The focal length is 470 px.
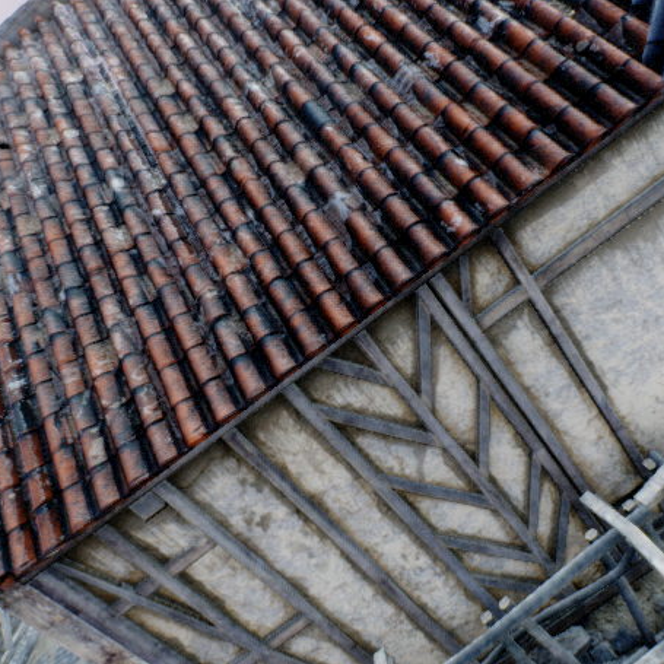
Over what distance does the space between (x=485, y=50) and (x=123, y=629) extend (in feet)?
12.8

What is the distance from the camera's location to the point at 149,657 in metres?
3.13

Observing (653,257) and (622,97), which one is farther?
(653,257)

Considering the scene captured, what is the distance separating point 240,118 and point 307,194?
77cm

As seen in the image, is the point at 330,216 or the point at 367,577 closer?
the point at 330,216

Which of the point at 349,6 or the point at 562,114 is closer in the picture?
the point at 562,114

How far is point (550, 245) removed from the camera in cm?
242

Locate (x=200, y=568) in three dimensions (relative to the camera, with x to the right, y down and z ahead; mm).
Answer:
(-760, 1378, 2963)

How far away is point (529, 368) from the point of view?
2.69m

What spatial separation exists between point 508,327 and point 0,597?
319 centimetres

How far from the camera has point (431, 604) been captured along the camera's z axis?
329 cm

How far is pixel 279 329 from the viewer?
8.03 ft

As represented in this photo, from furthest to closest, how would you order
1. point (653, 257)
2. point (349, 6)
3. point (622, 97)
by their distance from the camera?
point (349, 6)
point (653, 257)
point (622, 97)

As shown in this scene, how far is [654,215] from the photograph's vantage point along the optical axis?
241cm

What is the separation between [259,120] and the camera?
9.44 ft

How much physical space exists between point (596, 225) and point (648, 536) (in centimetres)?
188

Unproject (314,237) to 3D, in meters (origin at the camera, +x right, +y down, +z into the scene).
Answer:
(-0.09, -0.52, 2.48)

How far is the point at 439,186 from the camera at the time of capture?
231cm

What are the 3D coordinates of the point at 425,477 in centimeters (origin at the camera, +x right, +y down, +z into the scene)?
(58, 87, 290)

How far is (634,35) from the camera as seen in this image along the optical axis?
2.09 metres

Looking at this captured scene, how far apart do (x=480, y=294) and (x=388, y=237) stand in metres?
0.60

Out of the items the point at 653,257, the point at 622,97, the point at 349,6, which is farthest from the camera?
the point at 349,6

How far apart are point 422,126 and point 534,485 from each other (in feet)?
7.52
